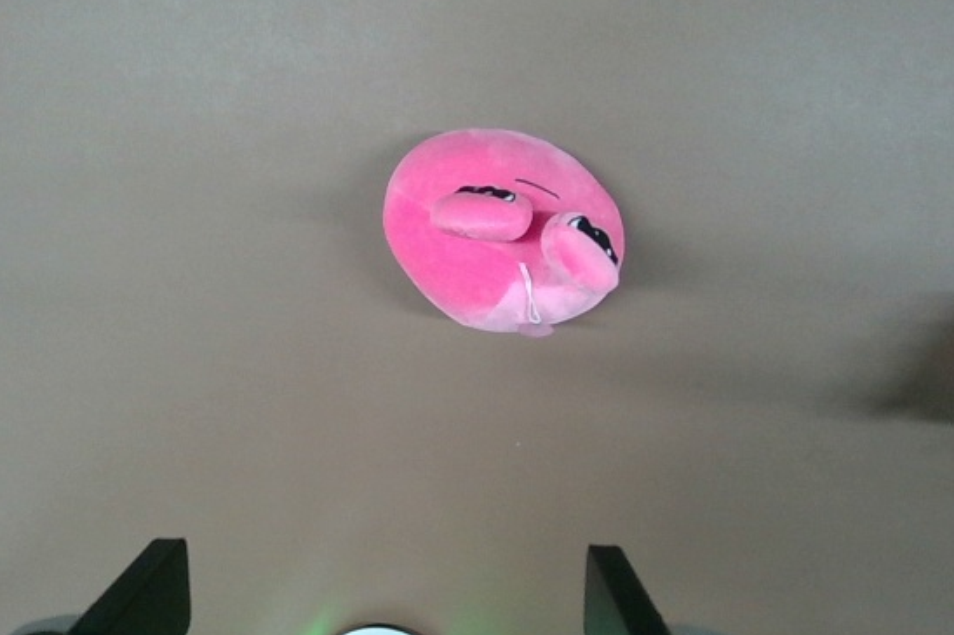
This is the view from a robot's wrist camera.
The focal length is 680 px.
Quick check: width of the pink toy (meters)? Leave out the unit.
=> 0.176
